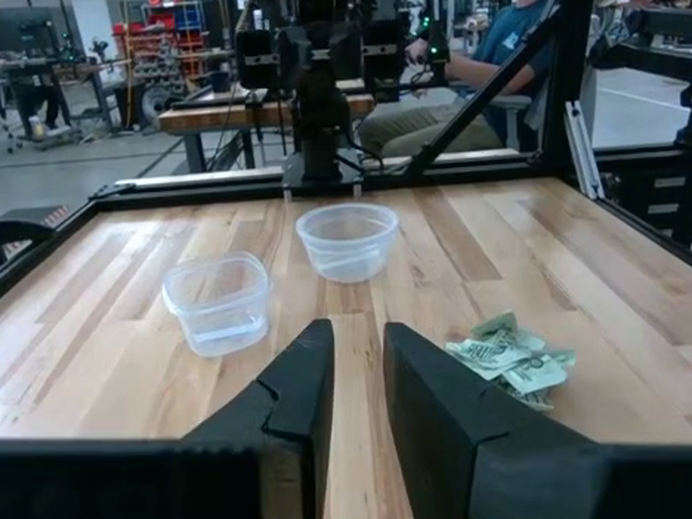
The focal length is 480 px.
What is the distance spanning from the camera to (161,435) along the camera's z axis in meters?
0.33

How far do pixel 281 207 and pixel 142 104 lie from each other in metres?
3.89

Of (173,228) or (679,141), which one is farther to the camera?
(679,141)

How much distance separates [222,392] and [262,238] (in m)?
0.28

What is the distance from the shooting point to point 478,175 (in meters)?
0.75

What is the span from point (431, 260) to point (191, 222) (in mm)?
359

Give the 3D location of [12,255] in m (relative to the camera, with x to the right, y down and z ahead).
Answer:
(-0.428, -0.006, 0.587)

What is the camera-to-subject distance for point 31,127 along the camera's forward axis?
4.08 m

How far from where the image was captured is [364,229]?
21.26 inches

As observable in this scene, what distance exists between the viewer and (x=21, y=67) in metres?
3.87

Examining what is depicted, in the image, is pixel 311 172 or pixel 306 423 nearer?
pixel 306 423

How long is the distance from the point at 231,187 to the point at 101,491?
770mm

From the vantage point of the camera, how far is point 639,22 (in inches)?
33.48

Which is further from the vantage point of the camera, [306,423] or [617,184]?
[617,184]

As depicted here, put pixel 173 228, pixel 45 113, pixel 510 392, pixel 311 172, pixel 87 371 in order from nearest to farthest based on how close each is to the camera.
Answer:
pixel 510 392
pixel 87 371
pixel 173 228
pixel 311 172
pixel 45 113

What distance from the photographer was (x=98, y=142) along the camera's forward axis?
4339mm

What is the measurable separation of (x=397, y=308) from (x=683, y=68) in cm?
63.3

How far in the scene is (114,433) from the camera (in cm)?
32.8

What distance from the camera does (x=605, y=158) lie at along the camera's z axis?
2.361 feet

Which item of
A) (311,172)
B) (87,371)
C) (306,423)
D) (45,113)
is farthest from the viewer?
(45,113)

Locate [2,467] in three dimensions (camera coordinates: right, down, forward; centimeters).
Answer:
(-2.5, 1.5, 3.3)

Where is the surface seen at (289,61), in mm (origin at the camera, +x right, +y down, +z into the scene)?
(-63, -218, 525)

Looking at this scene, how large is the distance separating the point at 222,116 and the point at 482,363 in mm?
1195
